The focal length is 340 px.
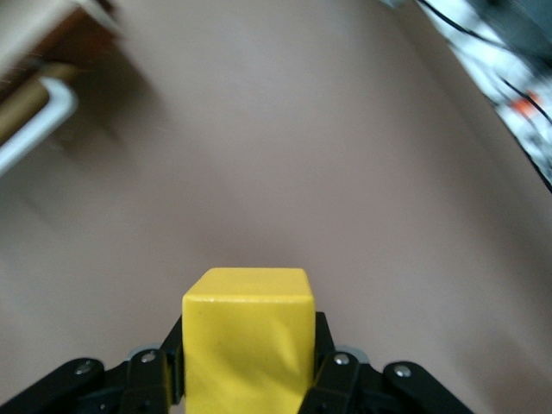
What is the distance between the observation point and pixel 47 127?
36.2 centimetres

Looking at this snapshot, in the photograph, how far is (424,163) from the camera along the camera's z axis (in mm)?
500

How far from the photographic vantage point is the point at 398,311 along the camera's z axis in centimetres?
52.3

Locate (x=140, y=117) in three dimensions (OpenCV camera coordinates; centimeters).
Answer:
(-20.8, -13.7, 50.0)

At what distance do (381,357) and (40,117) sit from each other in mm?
568

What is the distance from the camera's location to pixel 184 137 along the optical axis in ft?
1.65

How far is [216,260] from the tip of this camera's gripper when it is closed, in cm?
36.8

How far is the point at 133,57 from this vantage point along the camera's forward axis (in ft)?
1.61

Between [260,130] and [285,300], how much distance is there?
401mm

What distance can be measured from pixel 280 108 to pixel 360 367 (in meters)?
0.43

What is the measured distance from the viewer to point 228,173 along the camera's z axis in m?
0.51

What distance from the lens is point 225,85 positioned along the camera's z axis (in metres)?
0.49

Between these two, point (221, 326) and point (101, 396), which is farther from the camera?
point (221, 326)

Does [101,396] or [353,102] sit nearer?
[101,396]

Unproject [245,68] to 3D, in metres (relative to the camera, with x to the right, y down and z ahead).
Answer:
(-0.048, -0.206, 0.491)

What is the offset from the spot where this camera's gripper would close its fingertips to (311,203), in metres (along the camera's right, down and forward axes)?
(0.062, -0.068, 0.346)

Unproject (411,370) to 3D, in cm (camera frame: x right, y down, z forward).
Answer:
(4.2, 5.1, 10.5)

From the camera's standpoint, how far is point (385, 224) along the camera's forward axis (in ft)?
1.68

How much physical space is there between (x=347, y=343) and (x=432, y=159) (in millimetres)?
316

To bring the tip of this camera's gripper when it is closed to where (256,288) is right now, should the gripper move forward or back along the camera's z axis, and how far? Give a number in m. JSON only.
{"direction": "back", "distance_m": 0.020}

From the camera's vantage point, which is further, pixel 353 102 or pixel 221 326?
pixel 353 102

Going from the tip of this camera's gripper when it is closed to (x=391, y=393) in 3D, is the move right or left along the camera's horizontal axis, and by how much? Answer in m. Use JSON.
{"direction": "right", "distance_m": 0.045}

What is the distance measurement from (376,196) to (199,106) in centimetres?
29.8

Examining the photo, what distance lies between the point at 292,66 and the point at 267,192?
7.46 inches

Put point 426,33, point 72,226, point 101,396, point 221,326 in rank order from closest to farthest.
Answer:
point 101,396 < point 221,326 < point 426,33 < point 72,226

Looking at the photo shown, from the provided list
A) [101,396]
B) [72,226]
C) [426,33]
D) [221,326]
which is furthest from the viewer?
[72,226]

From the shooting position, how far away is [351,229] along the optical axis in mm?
512
